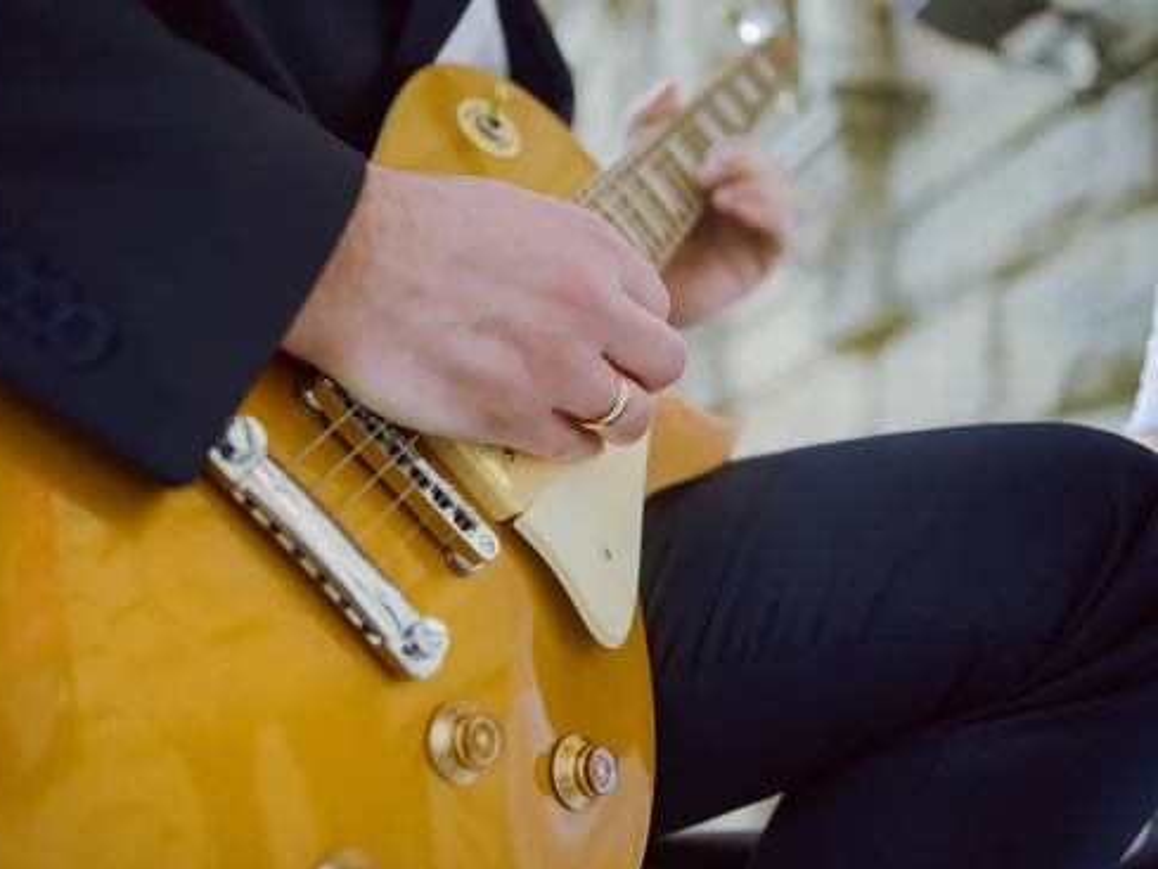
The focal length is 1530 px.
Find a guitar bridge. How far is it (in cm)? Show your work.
Pixel: (327, 552)
Edge pixels: (221, 439), (436, 671)
Apparent size = sqrt((436 - 221)^2 + (671 - 439)^2) = 316 px
True size: about 9.3 cm
Distance from the camera = focal length * true size / apparent size = 1530 * 9.3 / 316 = 45.0 cm
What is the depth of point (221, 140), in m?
0.429
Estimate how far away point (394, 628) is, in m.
0.452
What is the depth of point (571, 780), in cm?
48.5
